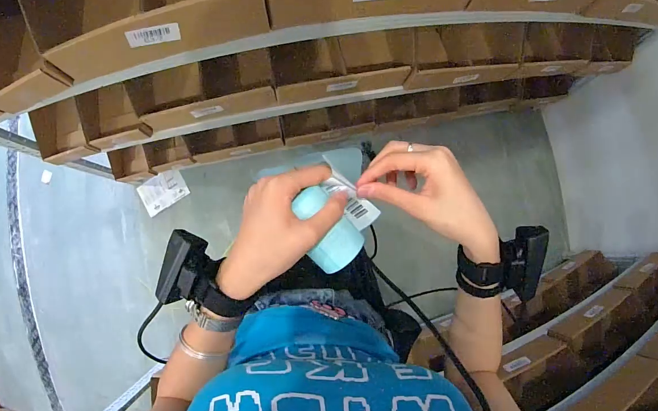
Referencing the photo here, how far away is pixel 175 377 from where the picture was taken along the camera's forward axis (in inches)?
11.86

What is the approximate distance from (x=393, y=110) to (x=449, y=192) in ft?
3.394

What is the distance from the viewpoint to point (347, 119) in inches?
49.06

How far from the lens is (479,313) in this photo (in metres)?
0.328

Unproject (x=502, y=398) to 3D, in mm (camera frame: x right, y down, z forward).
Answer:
(186, 208, 295)

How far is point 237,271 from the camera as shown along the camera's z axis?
287 mm

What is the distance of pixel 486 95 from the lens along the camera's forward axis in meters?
1.339

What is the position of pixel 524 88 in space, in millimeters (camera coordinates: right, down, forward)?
(897, -487, 1333)

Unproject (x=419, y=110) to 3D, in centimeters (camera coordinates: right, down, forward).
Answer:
(36.4, -36.3, 131.4)

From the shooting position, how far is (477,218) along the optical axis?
0.952ft

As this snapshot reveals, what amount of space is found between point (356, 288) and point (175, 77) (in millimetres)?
681

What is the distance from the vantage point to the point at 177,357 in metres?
0.312

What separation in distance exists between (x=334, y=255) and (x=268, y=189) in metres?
0.084

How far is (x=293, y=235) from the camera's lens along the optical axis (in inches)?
11.34

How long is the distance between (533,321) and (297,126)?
4.444 ft

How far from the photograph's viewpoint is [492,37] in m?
0.788

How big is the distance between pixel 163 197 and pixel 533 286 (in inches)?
56.91
